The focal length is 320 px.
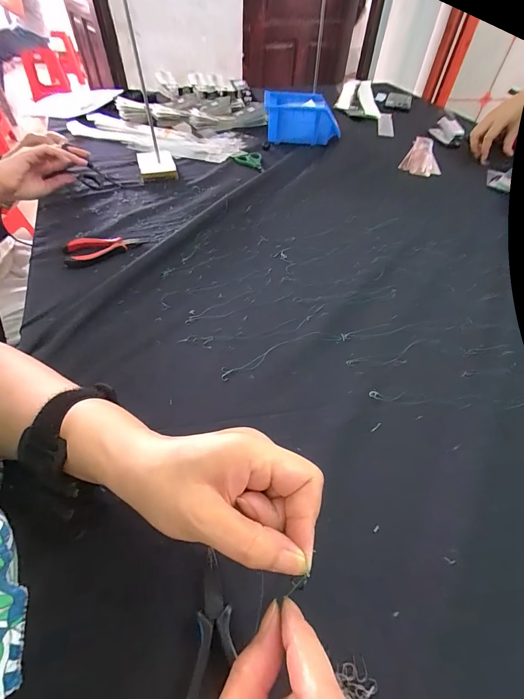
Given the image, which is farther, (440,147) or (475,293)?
(440,147)

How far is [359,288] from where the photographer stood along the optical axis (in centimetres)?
45.7

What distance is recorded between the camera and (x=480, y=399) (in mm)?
343

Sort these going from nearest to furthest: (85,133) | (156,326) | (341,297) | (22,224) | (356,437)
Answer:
(356,437), (156,326), (341,297), (85,133), (22,224)

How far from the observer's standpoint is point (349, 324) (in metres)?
0.409

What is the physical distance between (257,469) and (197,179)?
62.8cm

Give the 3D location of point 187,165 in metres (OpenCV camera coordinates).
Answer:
(-0.159, -0.393, 0.683)

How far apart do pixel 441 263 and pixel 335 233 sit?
17.6 centimetres

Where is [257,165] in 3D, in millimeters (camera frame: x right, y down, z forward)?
(-9, -395, 686)

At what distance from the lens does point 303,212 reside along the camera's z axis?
23.42 inches

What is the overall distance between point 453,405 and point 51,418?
14.48 inches

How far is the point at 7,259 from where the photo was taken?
2.419 feet

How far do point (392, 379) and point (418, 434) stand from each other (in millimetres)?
66

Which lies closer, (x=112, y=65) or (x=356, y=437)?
(x=356, y=437)

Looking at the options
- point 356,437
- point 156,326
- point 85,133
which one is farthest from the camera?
point 85,133

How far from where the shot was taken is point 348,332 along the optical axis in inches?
15.84

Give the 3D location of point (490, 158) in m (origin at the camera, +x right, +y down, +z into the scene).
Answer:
(0.559, -0.466, 0.783)

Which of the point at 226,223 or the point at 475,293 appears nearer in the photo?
the point at 475,293

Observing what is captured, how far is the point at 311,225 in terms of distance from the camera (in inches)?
22.11

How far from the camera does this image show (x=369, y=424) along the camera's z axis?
1.067 feet

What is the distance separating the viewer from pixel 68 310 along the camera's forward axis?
0.387 metres

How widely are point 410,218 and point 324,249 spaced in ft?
0.674

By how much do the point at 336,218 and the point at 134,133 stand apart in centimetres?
55.4
